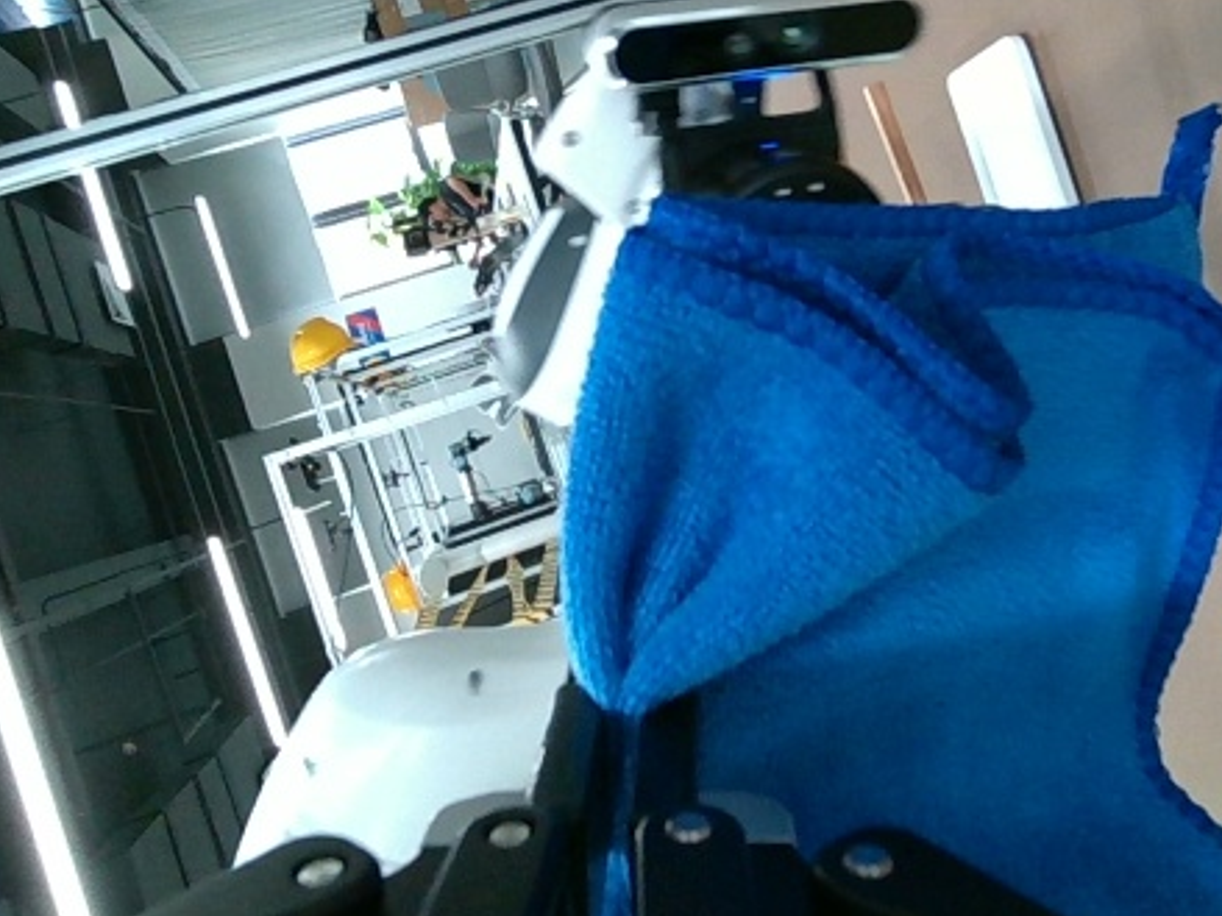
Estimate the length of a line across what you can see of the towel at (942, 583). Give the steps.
True size ≈ 9.6 cm
Endpoints: (569, 613), (1210, 563)
Size in pixels = sqrt((1210 - 569)^2 + (613 - 563)^2) = 643 px
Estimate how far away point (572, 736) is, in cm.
14.2
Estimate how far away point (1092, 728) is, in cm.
15.7
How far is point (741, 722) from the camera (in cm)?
14.6
